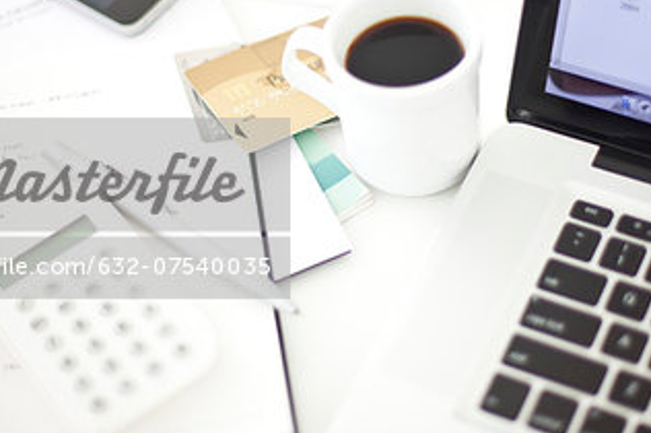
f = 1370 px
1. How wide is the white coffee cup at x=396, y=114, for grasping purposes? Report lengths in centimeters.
9.7 cm
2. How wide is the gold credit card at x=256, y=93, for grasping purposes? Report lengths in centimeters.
7.7 cm
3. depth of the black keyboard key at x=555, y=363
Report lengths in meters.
0.581 m
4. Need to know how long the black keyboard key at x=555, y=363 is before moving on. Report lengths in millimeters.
43 mm
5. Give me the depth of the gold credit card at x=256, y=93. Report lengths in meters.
0.691 m
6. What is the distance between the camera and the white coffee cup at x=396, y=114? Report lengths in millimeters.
609 mm
